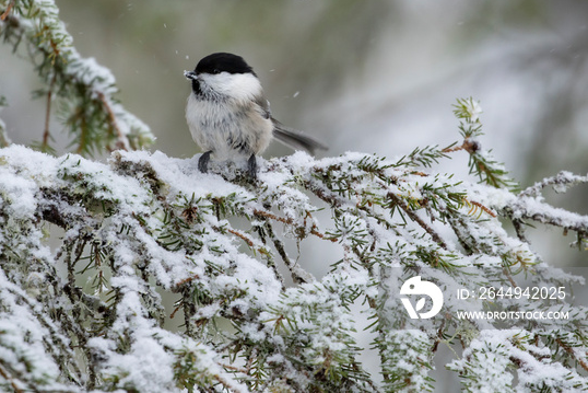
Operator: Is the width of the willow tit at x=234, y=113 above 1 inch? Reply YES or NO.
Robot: YES
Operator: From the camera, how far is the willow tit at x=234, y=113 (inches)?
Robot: 17.0 inches
